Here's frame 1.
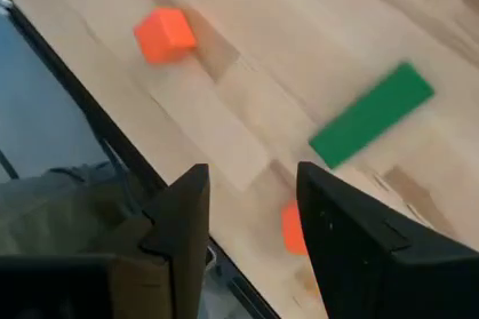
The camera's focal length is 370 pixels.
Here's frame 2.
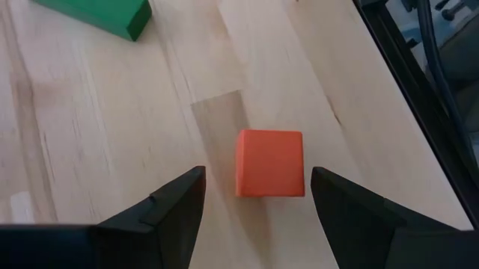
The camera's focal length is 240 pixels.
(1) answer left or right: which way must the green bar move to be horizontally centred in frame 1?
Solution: left
